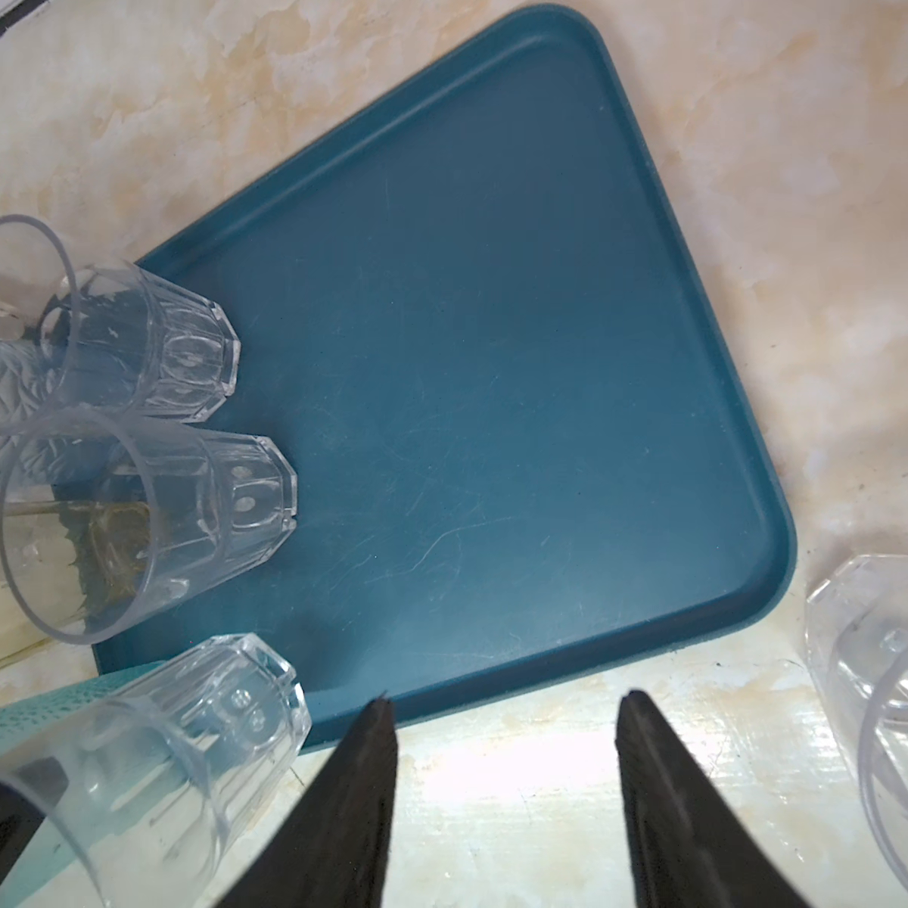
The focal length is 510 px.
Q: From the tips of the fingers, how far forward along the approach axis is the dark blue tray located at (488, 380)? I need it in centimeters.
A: 17.2 cm.
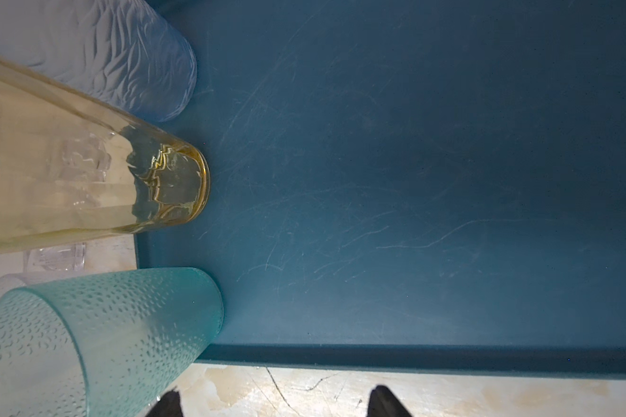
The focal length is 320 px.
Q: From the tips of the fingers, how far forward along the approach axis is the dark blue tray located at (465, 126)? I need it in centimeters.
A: 12.1 cm.
